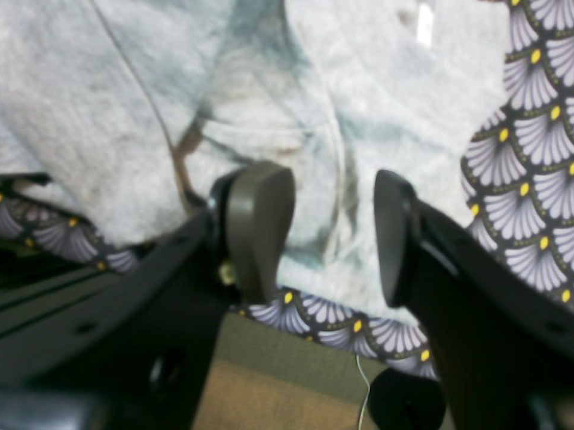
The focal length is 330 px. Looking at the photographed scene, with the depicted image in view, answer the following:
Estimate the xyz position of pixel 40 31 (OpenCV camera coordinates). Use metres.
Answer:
(-0.101, -0.076, 0.146)

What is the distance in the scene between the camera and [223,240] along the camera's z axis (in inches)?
3.38

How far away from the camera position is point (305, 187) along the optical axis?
13.8cm

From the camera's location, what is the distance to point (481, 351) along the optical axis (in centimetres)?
6.1

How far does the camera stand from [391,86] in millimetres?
126

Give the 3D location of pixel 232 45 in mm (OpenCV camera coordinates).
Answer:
(-20, -64, 128)

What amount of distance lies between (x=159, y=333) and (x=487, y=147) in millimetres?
159

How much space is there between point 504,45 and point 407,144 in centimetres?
5.5

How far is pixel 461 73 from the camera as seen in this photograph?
0.122 m

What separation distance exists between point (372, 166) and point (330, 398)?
961mm

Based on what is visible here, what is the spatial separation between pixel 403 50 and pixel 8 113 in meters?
0.170

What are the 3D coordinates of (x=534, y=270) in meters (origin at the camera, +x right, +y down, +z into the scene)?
(0.124, 0.028, 0.151)

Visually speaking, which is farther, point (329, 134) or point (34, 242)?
point (34, 242)

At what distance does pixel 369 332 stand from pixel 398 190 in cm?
10.1

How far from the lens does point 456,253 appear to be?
7.0cm

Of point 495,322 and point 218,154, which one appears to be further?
point 218,154

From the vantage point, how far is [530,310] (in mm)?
54

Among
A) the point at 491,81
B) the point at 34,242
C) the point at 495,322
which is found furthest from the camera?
the point at 34,242

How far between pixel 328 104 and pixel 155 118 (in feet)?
0.242

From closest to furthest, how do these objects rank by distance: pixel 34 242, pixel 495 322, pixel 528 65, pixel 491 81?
pixel 495 322, pixel 491 81, pixel 528 65, pixel 34 242

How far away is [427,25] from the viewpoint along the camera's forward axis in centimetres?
12.3

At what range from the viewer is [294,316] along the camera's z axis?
6.63 inches
